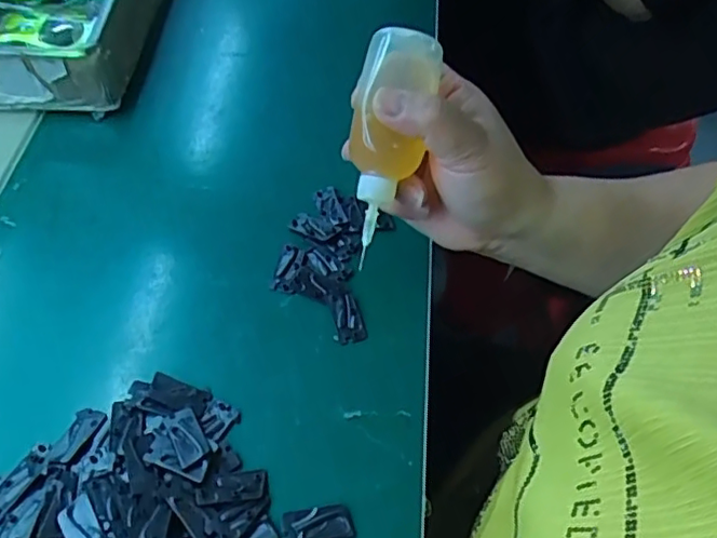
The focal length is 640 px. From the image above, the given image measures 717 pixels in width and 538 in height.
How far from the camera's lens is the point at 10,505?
0.32 meters

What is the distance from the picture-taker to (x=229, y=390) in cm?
36.1

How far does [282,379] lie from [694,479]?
0.23 meters

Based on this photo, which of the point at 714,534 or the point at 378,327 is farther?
the point at 378,327

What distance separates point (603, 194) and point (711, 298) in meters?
0.15

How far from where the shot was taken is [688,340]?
24.6 centimetres

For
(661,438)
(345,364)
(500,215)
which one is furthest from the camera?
(345,364)

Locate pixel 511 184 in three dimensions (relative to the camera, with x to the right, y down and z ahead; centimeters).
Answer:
(8.1, -4.5, 34.2)

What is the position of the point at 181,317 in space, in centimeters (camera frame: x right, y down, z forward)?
(-10.8, 2.9, 39.3)

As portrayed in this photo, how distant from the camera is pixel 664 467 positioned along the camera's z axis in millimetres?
208

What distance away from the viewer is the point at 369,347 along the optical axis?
38.3 centimetres

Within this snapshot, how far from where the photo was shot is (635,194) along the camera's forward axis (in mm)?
390

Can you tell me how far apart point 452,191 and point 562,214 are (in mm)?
69

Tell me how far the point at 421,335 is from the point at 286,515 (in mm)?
129

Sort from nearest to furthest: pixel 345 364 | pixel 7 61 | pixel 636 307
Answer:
pixel 636 307 < pixel 345 364 < pixel 7 61

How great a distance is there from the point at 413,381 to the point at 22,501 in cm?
21.1

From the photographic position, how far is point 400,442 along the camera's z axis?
1.149ft

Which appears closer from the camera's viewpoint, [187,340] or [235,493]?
[235,493]

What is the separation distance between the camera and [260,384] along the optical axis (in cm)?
36.6

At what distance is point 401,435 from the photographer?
352 mm

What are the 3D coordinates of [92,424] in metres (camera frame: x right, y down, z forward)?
(-0.144, 0.084, 0.346)

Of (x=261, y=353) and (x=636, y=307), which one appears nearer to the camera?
(x=636, y=307)

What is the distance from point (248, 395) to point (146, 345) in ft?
0.23
